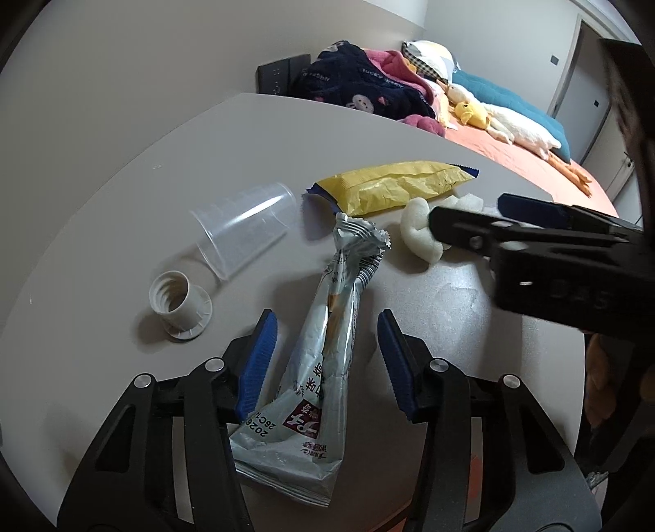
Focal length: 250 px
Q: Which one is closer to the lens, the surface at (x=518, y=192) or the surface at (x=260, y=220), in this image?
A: The surface at (x=260, y=220).
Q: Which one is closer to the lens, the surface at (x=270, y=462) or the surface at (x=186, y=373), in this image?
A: The surface at (x=270, y=462).
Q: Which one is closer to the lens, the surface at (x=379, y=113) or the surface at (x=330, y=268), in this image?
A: The surface at (x=330, y=268).
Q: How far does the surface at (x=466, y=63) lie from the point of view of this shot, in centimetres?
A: 168.2 centimeters.
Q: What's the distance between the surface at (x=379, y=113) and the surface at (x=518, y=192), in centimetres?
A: 28.2 centimeters.
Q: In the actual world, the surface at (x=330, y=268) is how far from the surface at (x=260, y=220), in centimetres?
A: 4.8 centimeters.
